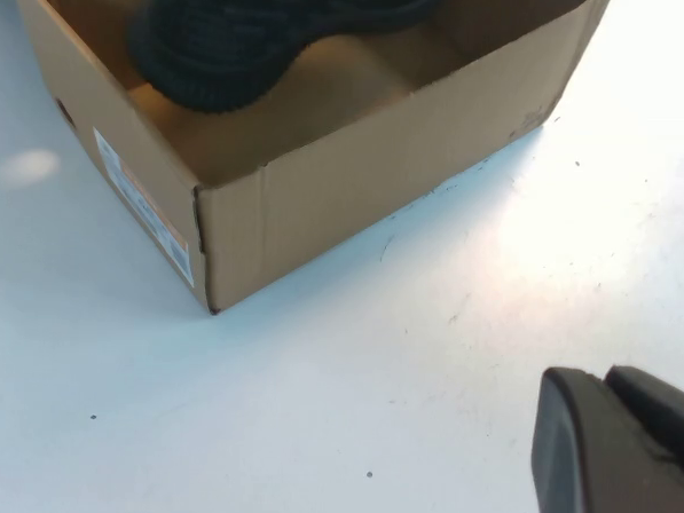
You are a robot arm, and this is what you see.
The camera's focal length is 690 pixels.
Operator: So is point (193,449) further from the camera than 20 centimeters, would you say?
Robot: yes
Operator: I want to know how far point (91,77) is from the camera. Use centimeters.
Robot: ~39.2 centimeters
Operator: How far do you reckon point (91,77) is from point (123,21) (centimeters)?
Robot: ~13.2 centimeters
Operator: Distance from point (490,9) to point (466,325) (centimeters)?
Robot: ~26.1 centimeters
